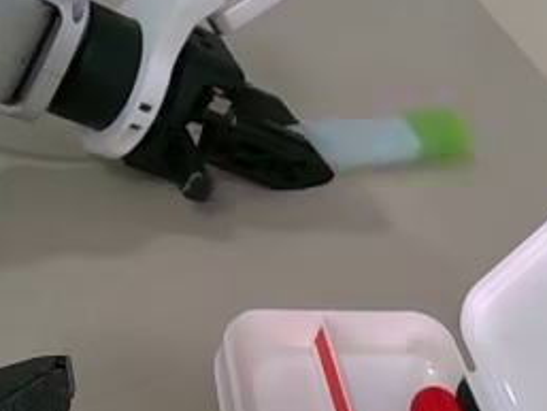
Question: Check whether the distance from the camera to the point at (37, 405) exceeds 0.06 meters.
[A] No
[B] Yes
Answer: B

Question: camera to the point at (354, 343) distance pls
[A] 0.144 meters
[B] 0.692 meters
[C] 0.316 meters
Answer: C

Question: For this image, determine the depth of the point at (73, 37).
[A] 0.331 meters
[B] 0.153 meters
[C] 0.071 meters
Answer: A

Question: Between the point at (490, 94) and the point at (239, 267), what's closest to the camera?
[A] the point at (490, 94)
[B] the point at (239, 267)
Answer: B

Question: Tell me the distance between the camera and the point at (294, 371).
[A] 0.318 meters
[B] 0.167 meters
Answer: A

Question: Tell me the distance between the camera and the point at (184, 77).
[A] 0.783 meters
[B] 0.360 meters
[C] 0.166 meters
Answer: B

